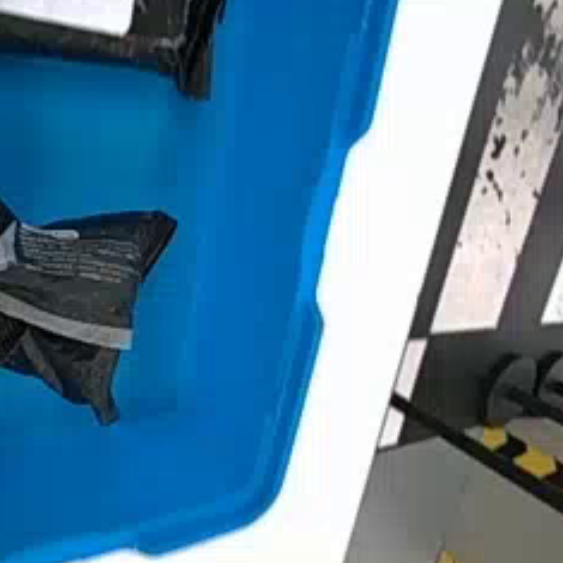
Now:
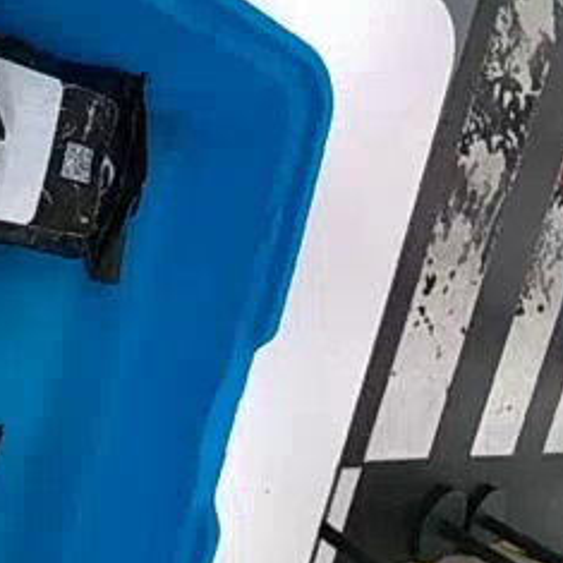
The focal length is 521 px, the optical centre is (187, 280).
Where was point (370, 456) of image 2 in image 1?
[436, 328]
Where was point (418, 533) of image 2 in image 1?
[485, 398]
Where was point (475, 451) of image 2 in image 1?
[546, 318]
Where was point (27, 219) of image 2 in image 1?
[124, 27]
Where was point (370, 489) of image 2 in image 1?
[436, 360]
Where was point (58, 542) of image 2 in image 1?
[171, 358]
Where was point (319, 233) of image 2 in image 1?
[398, 49]
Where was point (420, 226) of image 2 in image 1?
[488, 82]
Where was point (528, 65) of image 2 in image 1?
out of view
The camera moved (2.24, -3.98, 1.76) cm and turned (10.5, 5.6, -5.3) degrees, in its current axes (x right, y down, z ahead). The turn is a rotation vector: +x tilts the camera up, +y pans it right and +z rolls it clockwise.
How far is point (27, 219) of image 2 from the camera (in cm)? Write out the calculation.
Match in image 1: (124, 27)
Lens distortion: small
Corrected for the turn = (124, 27) rotated by (-10.5, -5.6, 5.3) degrees = (96, 127)
Parallax in y = 127 − 219 = -92 px
Pixels from centre = 127 − 280 = -153 px
Depth = (focal length × move down − pixels from centre × move ahead) / parallax = (521 × (-3.98) − (-153) × 1.76) / (-92) = (-2073.58 − (-269.28)) / (-92) = -1804.3 / (-92) = 19.6 cm
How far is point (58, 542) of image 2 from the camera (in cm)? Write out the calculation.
Match in image 1: (171, 358)
Lens distortion: small
Corrected for the turn = (171, 358) rotated by (-10.5, -5.6, 5.3) degrees = (106, 456)
Parallax in y = 456 − 542 = -86 px
Pixels from centre = 456 − 280 = 176 px
Depth = (focal length × move down − pixels from centre × move ahead) / parallax = (521 × (-3.98) − 176 × 1.76) / (-86) = (-2073.58 − 309.76) / (-86) = -2383.34 / (-86) = 27.7 cm
